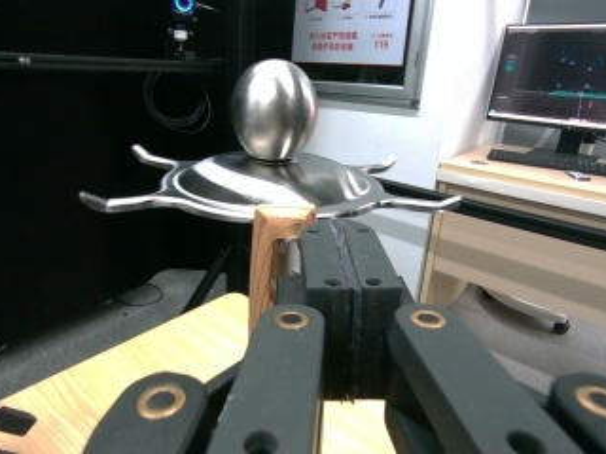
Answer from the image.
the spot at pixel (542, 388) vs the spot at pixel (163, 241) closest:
spot at pixel (542, 388)
